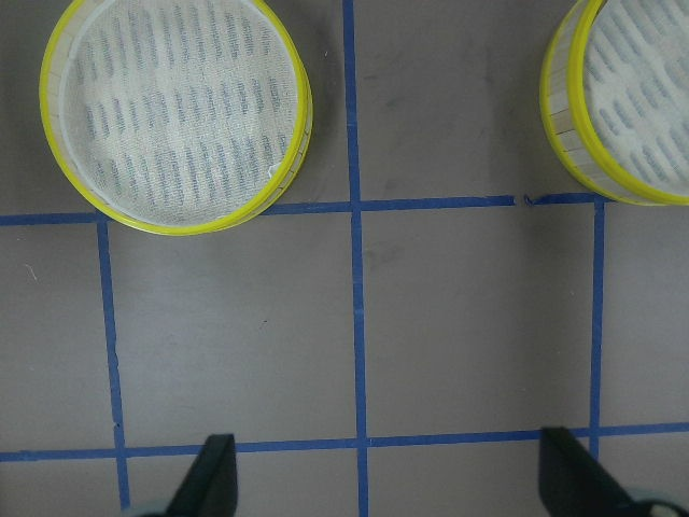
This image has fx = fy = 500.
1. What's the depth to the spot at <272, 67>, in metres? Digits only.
0.432
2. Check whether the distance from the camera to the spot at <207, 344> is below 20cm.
No.
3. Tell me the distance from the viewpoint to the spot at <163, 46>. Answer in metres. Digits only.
0.430
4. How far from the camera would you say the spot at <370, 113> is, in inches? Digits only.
18.4
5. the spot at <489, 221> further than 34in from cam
No.
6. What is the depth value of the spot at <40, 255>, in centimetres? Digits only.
47.5
